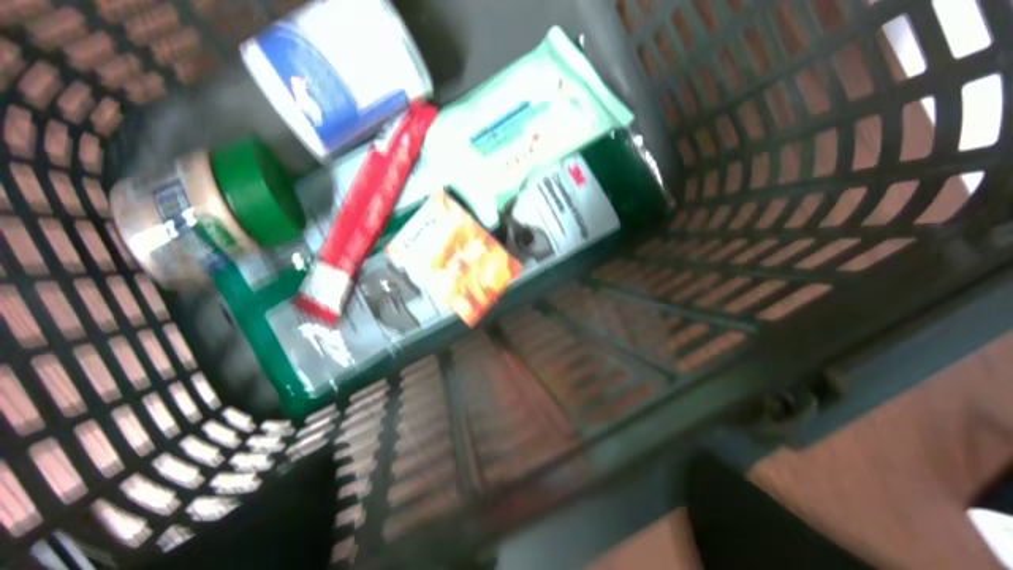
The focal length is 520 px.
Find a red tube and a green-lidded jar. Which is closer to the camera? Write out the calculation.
Red tube: at (368, 206), depth ~ 33.5 cm
Green-lidded jar: at (208, 200), depth ~ 27.8 cm
Depths: 27.8 < 33.5
Closer to the camera: green-lidded jar
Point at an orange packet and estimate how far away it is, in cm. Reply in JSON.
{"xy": [461, 260], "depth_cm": 32.4}
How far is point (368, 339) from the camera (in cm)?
34.5
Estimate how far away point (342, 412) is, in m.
0.316
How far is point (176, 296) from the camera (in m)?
0.333
